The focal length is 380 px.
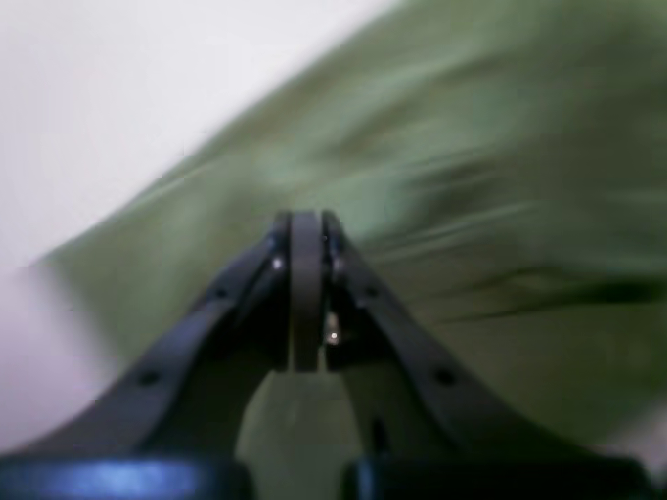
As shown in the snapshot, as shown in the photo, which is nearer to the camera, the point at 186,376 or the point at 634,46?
the point at 186,376

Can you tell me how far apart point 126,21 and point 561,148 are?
24.9 cm

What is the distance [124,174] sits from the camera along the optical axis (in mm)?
206

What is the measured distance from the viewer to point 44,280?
0.671ft

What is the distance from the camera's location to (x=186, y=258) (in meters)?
0.202

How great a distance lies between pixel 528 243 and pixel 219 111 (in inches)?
6.93

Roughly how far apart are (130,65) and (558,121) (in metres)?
0.233

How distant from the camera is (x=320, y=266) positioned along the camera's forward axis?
3.92 inches

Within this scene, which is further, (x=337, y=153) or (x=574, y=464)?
(x=337, y=153)

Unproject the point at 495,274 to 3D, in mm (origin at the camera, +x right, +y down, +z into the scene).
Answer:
(80, 12, 197)

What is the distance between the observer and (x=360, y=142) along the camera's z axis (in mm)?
203

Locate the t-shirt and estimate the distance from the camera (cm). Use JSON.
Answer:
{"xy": [511, 174], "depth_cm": 19.8}

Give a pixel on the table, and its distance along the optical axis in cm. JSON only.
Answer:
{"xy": [25, 83], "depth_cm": 21.1}

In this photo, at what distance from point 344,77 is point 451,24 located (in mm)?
61

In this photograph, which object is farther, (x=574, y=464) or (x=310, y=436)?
(x=310, y=436)

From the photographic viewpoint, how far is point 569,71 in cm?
19.8

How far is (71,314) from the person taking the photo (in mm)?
203

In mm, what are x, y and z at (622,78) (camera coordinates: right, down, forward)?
(142, -84, 196)

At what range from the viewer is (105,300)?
0.202 m
